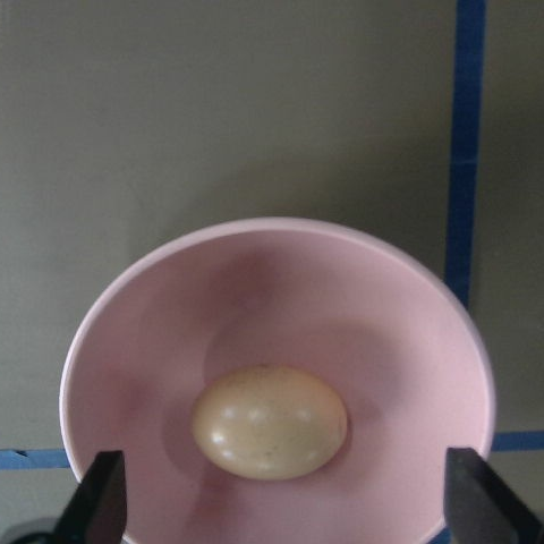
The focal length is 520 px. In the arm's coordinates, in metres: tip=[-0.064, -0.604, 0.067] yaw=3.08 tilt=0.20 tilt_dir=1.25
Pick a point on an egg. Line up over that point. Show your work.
Egg: pixel (269, 422)
Going straight down, the gripper lands at: (279, 409)
Offset right in the picture ≈ -0.004 m
Offset up in the picture ≈ -0.004 m
Picture right, in the arm's axes = (cos(yaw), sin(yaw)) = (cos(3.08), sin(3.08)) = (-0.998, 0.062)
Picture up, in the arm's axes = (-sin(yaw), cos(yaw)) = (-0.062, -0.998)
Move = offset right * picture right + offset up * picture up = -0.004 * (-0.998, 0.062) + (-0.004) * (-0.062, -0.998) = (0.004, 0.004) m
New position = tip + move = (-0.064, -0.604) + (0.004, 0.004) = (-0.060, -0.600) m
Distance to move = sqrt(0.004^2 + 0.004^2) = 0.006 m
Lined up to begin with (within 0.02 m)? 0.006 < 0.02, so yes
